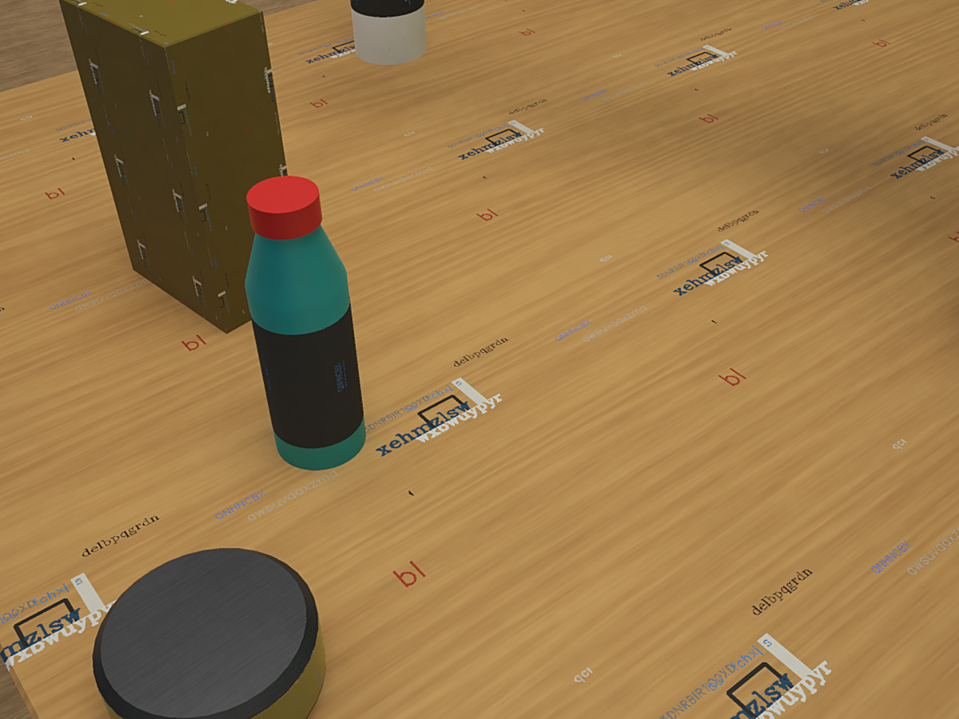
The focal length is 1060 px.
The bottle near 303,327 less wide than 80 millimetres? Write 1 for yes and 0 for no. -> 1
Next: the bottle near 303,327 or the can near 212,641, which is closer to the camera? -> the can
